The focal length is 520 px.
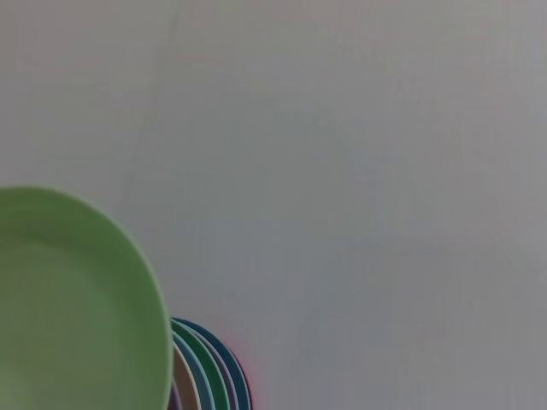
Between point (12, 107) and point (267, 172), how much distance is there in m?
0.376

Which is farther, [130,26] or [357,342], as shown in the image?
[130,26]

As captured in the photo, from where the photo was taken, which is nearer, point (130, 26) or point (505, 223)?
point (505, 223)

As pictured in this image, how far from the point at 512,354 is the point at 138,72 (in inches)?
21.12

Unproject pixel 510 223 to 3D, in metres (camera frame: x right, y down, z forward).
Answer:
(0.224, 0.017, 0.507)

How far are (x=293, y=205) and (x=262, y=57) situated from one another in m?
0.194

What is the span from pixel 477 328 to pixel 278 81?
13.70 inches

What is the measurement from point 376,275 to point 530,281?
141 millimetres

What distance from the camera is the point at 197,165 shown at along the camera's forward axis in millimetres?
614

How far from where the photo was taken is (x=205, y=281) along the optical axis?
0.569m

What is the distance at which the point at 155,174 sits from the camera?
2.048 ft

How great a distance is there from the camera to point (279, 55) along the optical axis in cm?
62.7

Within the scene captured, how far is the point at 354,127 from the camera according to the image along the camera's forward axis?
0.577 m

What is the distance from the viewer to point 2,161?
68.2cm

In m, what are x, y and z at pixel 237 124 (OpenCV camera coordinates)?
(-0.050, -0.098, 0.616)

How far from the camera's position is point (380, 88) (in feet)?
1.909

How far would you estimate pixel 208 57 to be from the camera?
2.138 feet

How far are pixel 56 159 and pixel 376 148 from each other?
40.1cm

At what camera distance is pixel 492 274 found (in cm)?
49.9

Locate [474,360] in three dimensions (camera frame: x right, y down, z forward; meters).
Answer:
(0.181, 0.143, 0.484)
